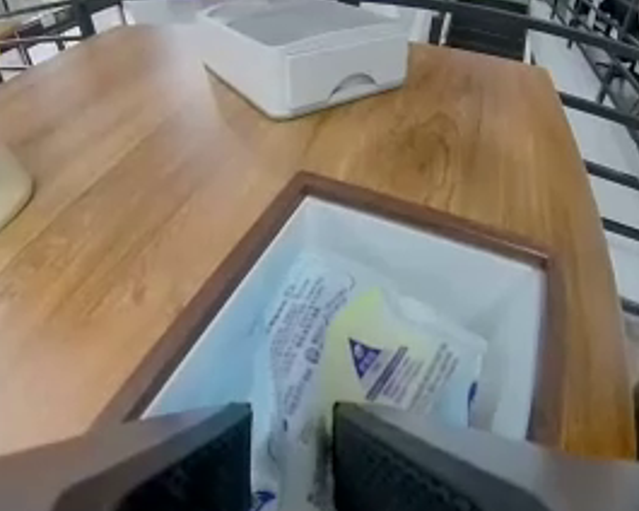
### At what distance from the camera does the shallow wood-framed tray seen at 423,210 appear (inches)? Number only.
6

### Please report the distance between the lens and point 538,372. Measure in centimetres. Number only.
11

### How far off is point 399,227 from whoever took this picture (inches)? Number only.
6

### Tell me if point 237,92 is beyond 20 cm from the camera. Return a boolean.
true

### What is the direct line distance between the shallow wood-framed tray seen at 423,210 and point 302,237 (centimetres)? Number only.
6

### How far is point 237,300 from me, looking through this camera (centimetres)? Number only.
13

